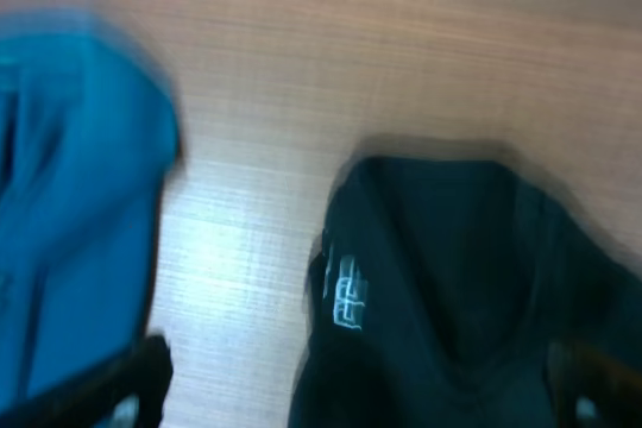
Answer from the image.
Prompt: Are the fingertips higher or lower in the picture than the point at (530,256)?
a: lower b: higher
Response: a

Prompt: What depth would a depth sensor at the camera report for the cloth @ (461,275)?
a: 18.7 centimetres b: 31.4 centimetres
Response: a

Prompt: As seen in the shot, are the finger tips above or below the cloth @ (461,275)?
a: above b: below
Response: b

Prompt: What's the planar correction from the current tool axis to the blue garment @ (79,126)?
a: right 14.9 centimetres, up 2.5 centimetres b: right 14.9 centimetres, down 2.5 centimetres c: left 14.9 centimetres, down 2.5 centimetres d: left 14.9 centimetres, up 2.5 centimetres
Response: d

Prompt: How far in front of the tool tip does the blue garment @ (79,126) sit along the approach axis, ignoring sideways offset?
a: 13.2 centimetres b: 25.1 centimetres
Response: a

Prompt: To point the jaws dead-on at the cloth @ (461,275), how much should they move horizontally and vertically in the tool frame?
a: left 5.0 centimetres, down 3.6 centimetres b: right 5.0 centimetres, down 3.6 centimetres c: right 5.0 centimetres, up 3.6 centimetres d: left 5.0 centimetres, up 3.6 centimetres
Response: b

